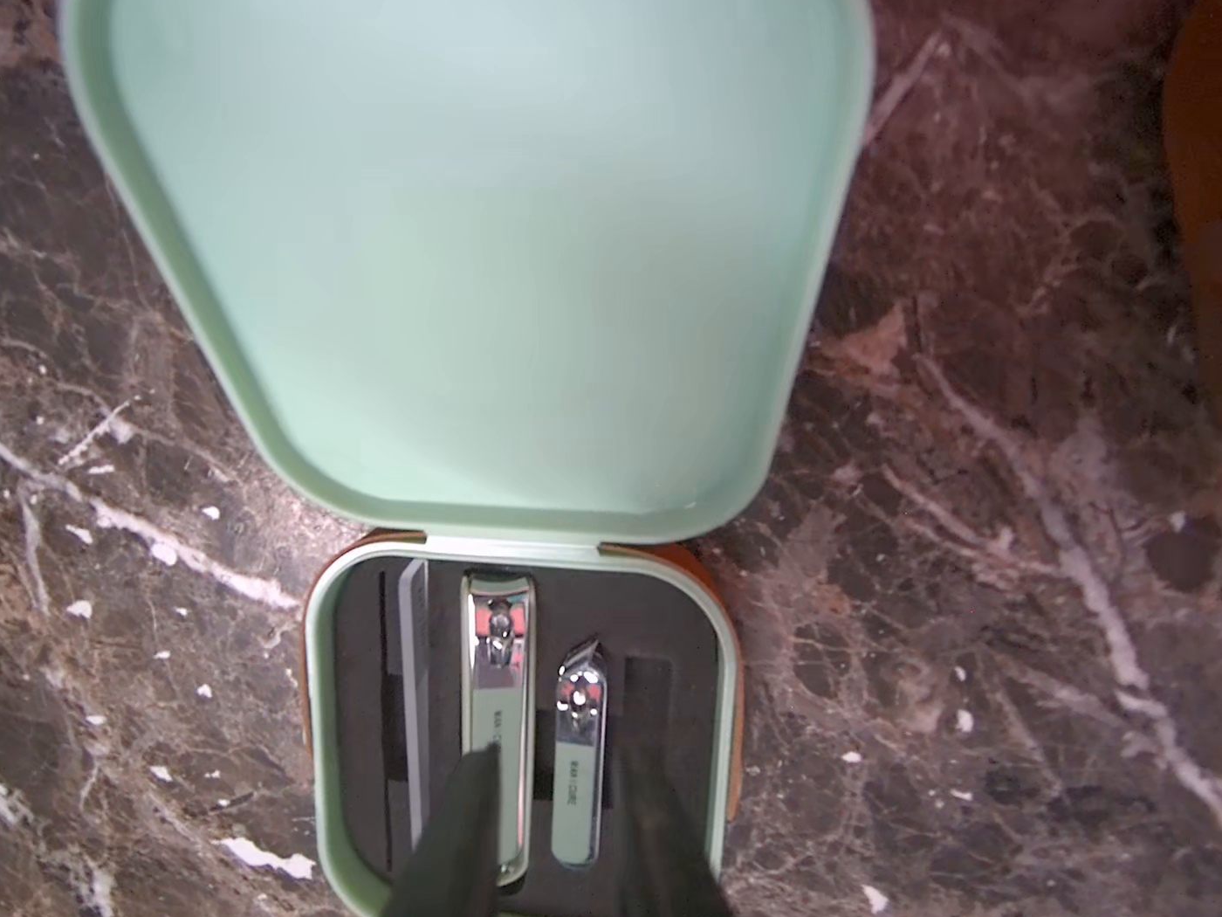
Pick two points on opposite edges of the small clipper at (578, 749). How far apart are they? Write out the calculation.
Physical size ≈ 6.0 cm
Opposite edges: (573, 867), (584, 645)
Size in the image = √((584 − 573)² + (867 − 645)²) = 222 px
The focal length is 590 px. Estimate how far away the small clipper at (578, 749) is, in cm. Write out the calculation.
Distance from the camera = focal length × physical size ÷ size in the image = 590 × 6.0 ÷ 222 = 15.9 cm
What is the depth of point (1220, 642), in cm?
14.0
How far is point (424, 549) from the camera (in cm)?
14.1
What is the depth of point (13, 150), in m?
0.160
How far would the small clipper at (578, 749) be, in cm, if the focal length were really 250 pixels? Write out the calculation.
Distance from the camera = focal length × physical size ÷ size in the image = 250 × 6.0 ÷ 222 = 6.8 cm
